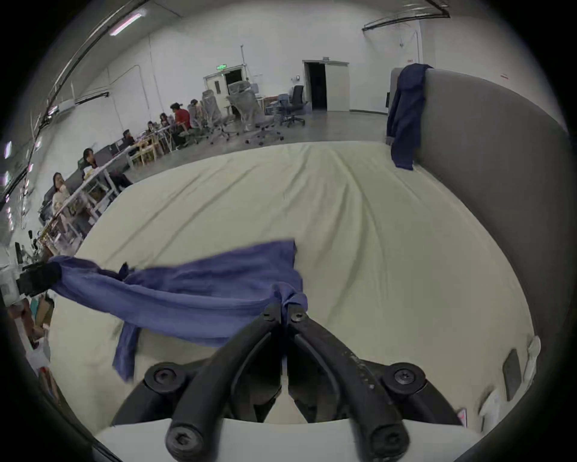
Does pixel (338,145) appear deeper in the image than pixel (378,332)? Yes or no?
yes

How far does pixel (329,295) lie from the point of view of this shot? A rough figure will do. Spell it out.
two hundred eighty-eight millimetres

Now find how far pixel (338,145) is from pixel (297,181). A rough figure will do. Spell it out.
four hundred seventy-two millimetres

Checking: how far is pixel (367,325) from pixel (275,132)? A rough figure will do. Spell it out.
three thousand three hundred seven millimetres

